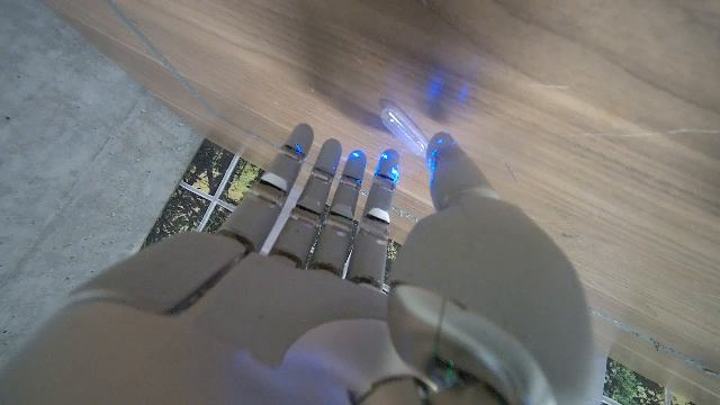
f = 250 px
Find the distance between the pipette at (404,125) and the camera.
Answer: Depth: 6.4 inches.
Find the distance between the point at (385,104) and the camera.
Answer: Depth: 6.4 inches.
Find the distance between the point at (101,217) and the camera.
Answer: Depth: 21.0 inches.
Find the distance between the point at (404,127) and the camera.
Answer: Depth: 6.4 inches.
